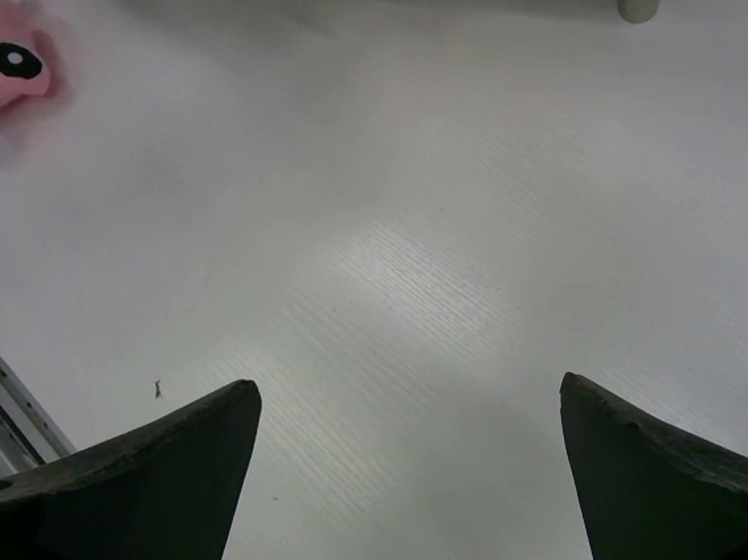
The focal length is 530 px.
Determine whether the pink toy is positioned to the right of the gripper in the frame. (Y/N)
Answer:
N
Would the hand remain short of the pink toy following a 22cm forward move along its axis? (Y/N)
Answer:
Y
